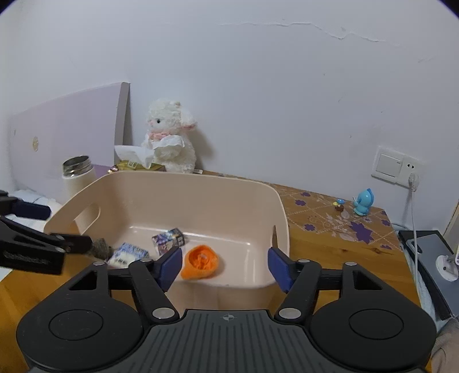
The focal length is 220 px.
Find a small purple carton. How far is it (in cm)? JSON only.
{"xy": [168, 240], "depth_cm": 32.9}
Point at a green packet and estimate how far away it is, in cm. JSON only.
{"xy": [100, 246], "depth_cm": 28.2}
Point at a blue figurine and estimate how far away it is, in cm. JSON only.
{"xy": [363, 202], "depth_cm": 44.8}
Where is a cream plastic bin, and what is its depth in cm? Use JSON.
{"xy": [200, 198], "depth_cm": 34.3}
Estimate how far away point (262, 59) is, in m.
0.44
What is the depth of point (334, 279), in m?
0.08
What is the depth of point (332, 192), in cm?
54.2
